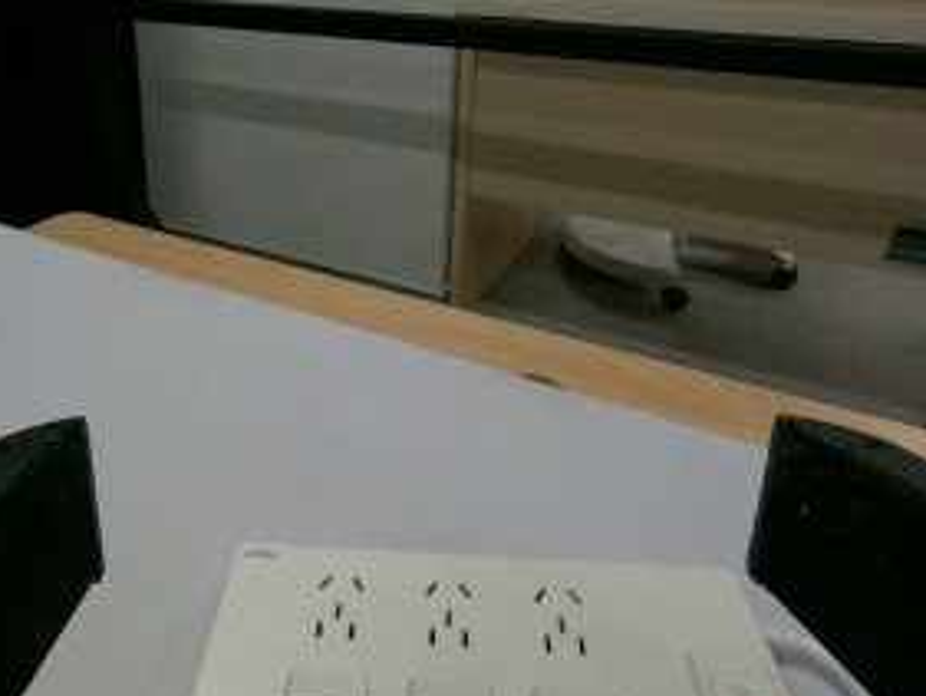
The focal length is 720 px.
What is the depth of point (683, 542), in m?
0.342
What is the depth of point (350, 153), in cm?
159.9
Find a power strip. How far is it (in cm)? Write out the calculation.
Location: (505, 671)
Edges: (209, 655), (781, 687)
Size in pixels = √((781 − 209)² + (687 − 655)²) = 573 px
Physical size ≈ 20.7 cm
Depth = focal length × physical size / size in pixels = 720 × 20.7 / 573 = 26.0 cm
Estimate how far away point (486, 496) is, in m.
0.371
